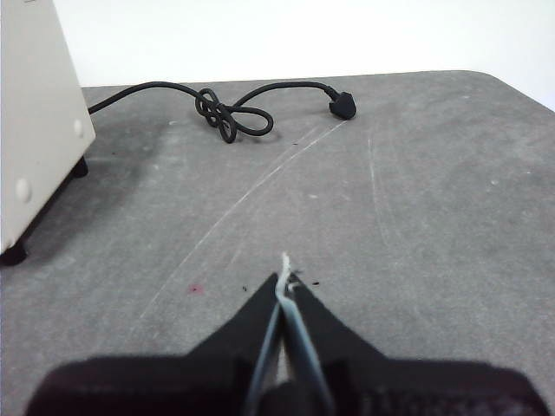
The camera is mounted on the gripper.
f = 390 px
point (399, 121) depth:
533 millimetres
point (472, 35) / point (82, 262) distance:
700 millimetres
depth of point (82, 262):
313 millimetres
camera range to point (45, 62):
343 millimetres
